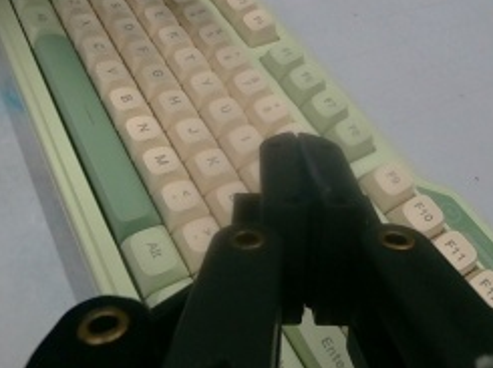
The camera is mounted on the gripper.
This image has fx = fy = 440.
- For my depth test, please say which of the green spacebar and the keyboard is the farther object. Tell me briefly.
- I'd go with the keyboard.
